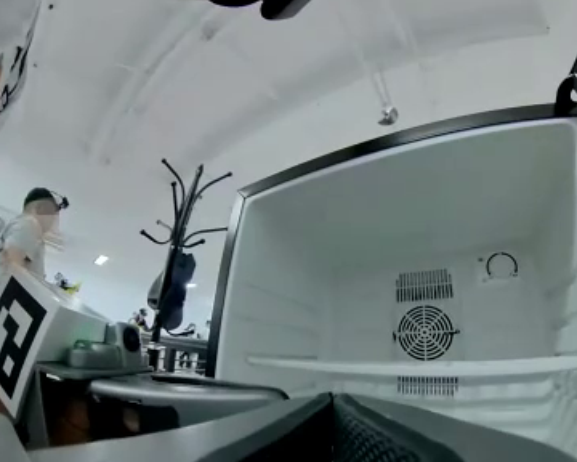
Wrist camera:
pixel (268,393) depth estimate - 13 cm
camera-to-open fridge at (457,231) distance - 31 cm
